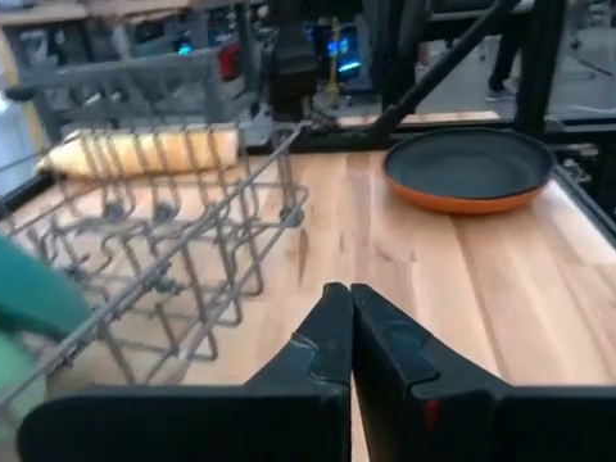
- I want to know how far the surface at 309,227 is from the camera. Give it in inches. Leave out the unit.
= 18.9
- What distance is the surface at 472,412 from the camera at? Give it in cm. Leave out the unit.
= 4.2
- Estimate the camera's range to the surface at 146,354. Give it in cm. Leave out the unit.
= 32.5
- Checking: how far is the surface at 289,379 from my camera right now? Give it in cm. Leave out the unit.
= 6.1
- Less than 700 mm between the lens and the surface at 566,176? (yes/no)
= yes
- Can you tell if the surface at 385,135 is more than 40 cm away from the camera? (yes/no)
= yes
